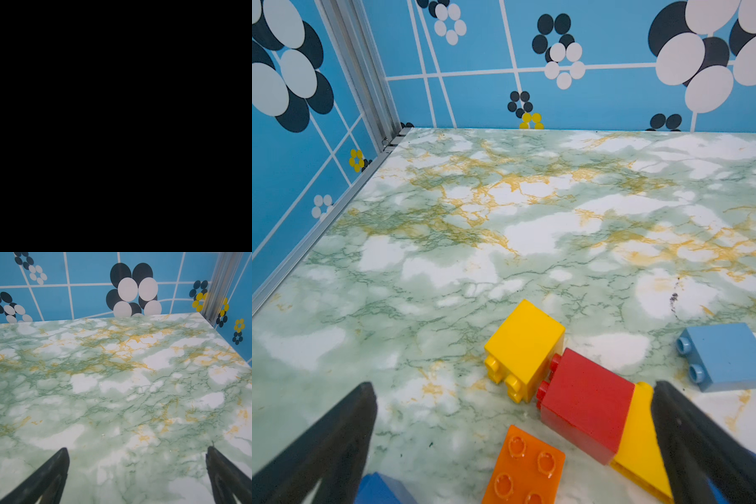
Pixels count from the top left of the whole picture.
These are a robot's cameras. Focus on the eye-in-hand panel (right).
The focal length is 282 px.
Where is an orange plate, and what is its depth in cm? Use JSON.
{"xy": [526, 466], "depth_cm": 14.1}
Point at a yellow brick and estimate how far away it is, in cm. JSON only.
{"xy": [524, 344], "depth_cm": 16.2}
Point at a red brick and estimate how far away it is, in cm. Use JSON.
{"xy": [587, 401], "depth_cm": 14.1}
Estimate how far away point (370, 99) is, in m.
0.431
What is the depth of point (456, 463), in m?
0.153
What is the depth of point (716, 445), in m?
0.068
